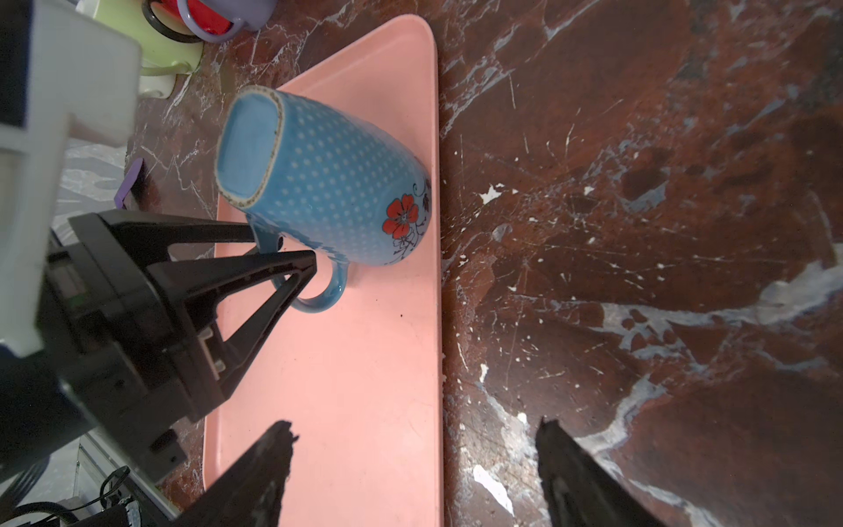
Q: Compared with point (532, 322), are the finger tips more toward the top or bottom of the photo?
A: The finger tips are closer to the bottom edge than point (532, 322).
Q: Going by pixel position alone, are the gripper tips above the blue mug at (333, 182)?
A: No.
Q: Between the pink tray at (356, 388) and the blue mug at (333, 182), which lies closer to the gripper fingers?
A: From the fingertips, the nearer of the pink tray at (356, 388) and the blue mug at (333, 182) is the blue mug.
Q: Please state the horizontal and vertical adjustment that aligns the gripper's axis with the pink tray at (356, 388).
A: Aligning the claw with the pink tray at (356, 388) in the end effector's frame takes 0.038 m left and 0.087 m down.
